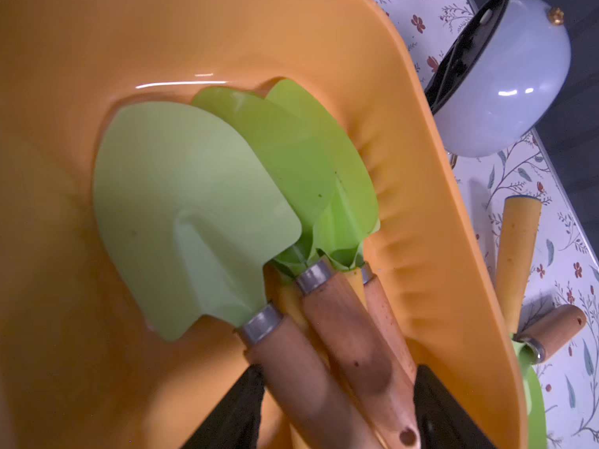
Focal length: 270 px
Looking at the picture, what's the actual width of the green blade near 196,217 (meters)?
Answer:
0.070m
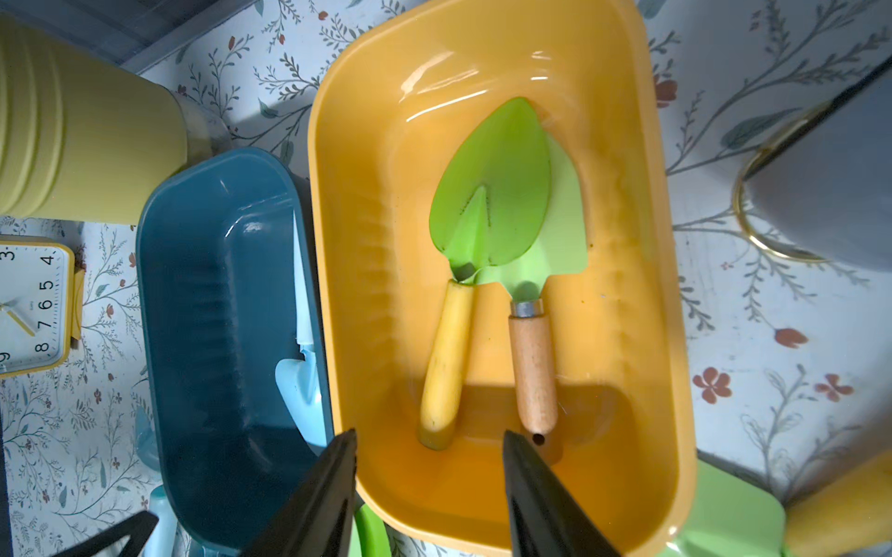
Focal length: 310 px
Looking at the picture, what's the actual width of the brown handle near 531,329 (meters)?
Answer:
0.022m
